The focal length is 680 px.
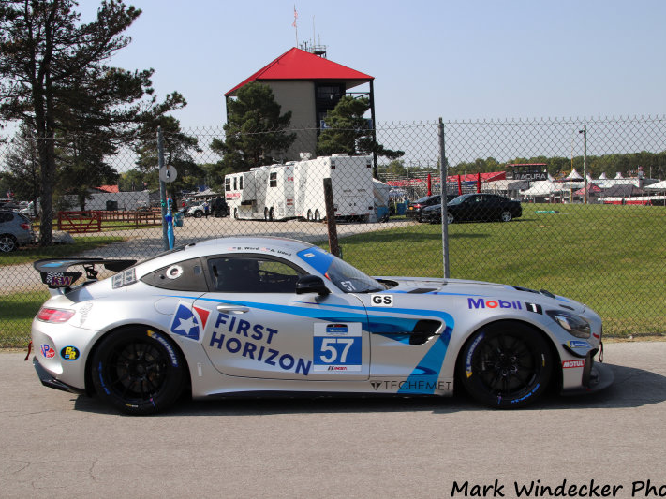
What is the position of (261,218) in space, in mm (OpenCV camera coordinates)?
(-3678, -1597, 35236)

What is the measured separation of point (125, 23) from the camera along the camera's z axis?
26.1 metres

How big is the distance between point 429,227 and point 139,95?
1248 cm

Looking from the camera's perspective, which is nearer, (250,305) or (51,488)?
(51,488)

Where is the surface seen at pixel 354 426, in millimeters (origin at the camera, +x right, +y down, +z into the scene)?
(149, 1231, 4752)

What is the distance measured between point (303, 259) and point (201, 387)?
1.25 metres

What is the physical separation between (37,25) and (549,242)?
64.3 ft

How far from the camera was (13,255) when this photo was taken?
21.7 meters

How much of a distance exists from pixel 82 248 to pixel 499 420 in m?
20.5

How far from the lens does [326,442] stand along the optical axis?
4.44 metres

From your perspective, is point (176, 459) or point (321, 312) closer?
point (176, 459)

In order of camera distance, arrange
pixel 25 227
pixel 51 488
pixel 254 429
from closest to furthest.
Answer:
pixel 51 488 → pixel 254 429 → pixel 25 227

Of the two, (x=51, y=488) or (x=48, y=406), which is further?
(x=48, y=406)

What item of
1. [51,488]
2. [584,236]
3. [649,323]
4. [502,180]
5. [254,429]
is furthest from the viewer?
[502,180]

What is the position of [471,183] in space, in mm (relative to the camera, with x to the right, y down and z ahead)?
(5334, -2560, 26369)

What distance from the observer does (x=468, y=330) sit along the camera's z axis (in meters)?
5.01

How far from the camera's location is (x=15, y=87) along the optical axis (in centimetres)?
2463

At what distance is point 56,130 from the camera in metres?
25.7

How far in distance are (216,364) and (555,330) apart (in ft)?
8.24

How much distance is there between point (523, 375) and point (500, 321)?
43 cm

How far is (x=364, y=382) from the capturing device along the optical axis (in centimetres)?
504

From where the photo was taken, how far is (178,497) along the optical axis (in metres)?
3.63

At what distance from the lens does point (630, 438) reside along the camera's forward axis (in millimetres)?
4337
